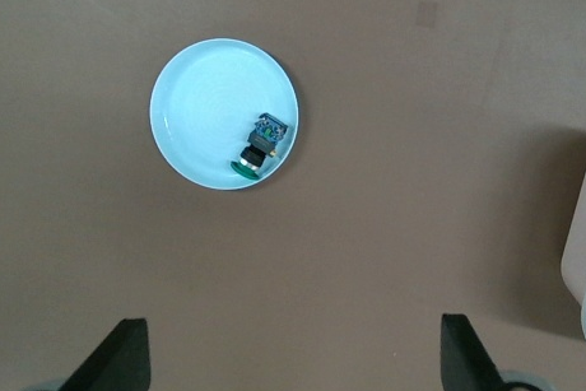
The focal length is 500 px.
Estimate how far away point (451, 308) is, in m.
0.625
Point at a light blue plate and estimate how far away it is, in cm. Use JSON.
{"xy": [213, 91], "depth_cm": 61.5}
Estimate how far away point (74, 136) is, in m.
0.638
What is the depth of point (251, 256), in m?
0.638
